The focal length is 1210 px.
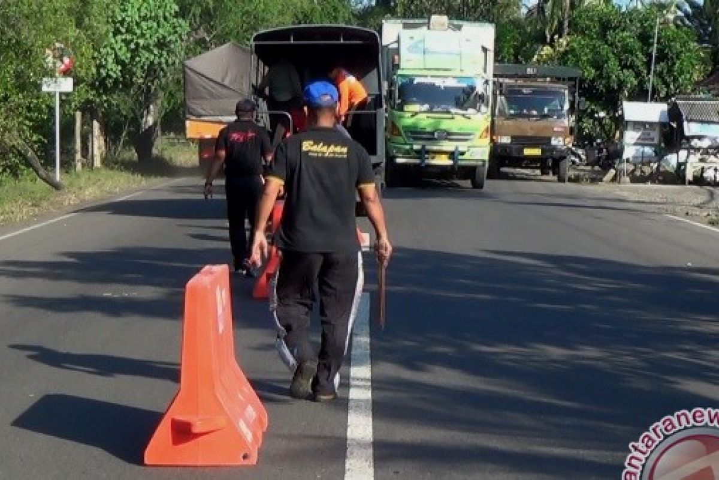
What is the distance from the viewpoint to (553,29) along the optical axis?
56312 millimetres

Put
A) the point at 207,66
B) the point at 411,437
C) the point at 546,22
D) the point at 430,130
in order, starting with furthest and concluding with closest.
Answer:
the point at 546,22
the point at 207,66
the point at 430,130
the point at 411,437

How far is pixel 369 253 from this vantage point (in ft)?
48.9

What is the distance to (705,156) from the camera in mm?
36906

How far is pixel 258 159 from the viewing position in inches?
509

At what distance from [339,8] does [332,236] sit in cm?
4664

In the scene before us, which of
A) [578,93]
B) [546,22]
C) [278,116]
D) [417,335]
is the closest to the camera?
[417,335]

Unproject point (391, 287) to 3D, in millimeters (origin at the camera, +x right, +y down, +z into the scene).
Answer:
(326, 478, 12305)

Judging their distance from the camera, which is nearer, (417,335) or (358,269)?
(358,269)

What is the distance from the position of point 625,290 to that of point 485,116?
1521 cm

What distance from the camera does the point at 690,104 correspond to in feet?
123

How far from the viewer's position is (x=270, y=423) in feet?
23.3

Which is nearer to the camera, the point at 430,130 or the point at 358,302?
the point at 358,302

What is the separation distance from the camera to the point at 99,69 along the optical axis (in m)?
34.6

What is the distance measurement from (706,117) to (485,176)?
11.7 m

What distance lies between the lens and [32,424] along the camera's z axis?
23.5 ft

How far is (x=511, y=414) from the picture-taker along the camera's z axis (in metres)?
7.34

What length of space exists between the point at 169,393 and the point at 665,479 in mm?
3345

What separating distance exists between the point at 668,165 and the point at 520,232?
2253cm

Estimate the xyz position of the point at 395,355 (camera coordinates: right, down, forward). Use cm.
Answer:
(27, 86, 900)

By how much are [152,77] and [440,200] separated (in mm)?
17016

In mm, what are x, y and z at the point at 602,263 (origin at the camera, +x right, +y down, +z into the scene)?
(2928, 285, 14578)
